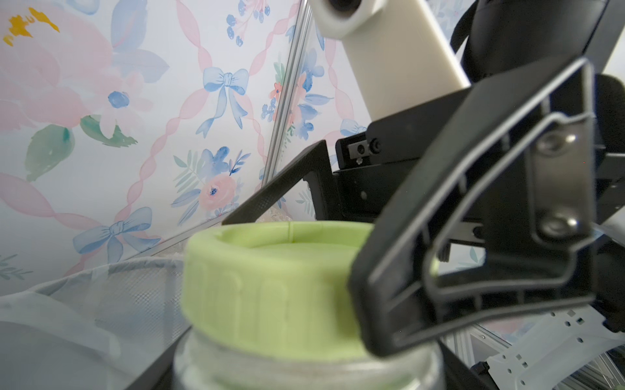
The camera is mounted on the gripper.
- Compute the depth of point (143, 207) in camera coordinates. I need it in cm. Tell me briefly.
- Relative to the camera, point (143, 207) sits at a depth of 50.0 centimetres.
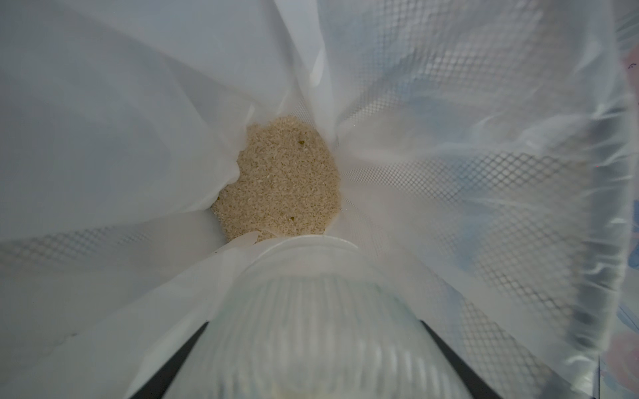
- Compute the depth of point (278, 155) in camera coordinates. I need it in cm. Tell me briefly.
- Relative to the camera, point (278, 155) sits at a depth of 27.7 centimetres.
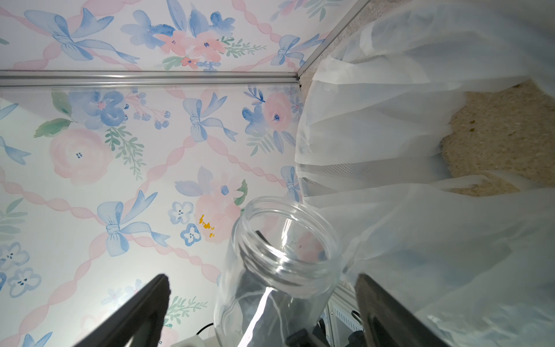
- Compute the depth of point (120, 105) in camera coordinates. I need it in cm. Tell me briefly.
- Relative to the camera, point (120, 105) sits at a depth of 59.1 centimetres.
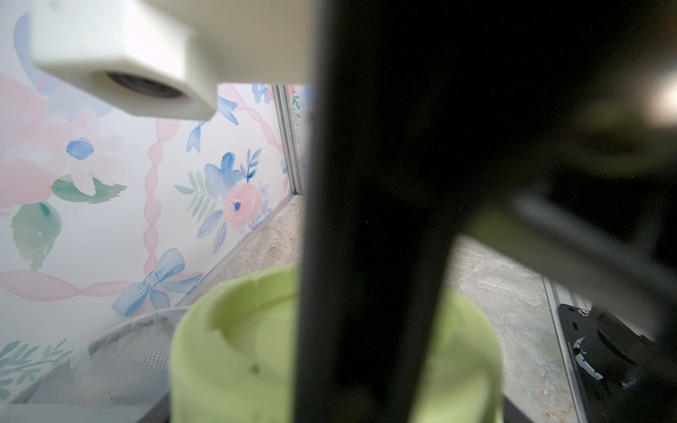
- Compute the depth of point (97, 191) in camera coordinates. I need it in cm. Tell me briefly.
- Relative to the camera, point (97, 191) sits at a depth of 38.3 centimetres.
